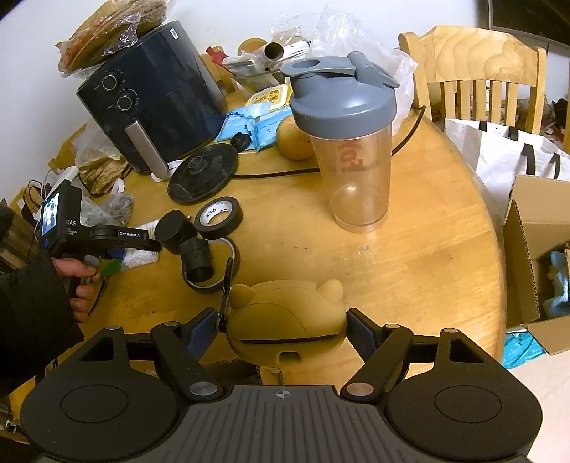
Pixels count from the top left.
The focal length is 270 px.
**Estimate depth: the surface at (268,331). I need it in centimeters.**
11.3 centimeters.

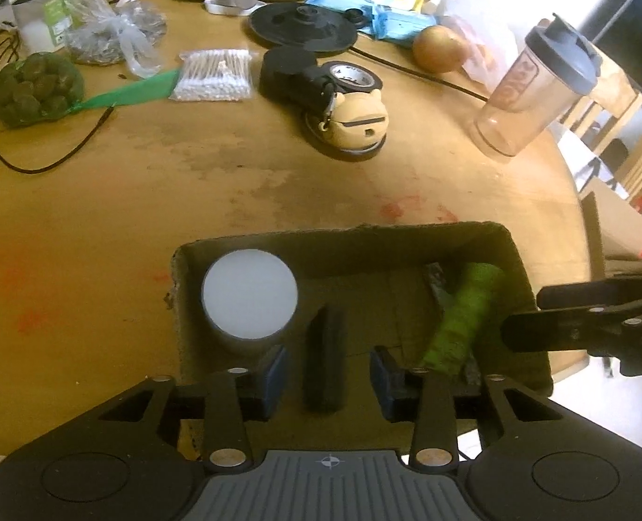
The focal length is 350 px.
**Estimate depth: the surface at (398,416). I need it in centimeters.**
9.5 centimeters.

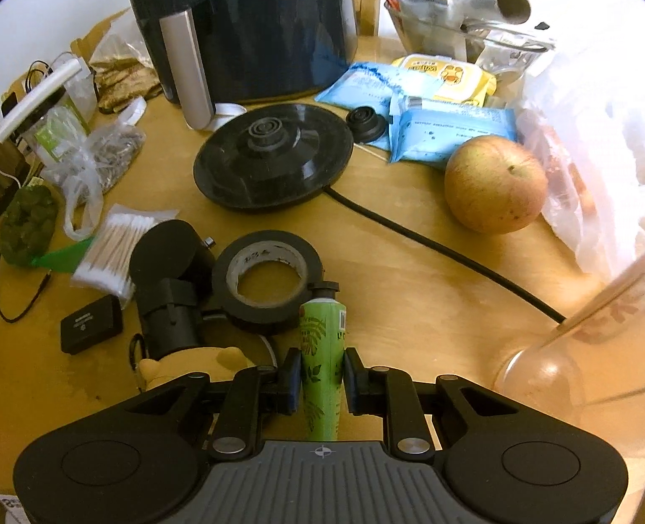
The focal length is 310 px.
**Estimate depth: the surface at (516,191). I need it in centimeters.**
17.6 centimeters.

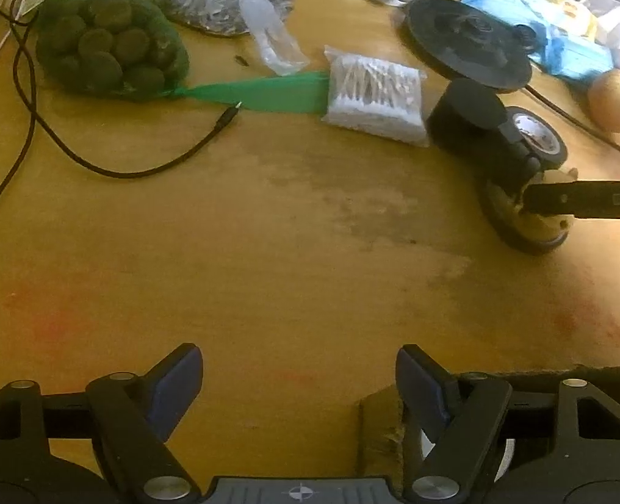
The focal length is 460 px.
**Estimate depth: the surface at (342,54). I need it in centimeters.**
33.5 centimeters.

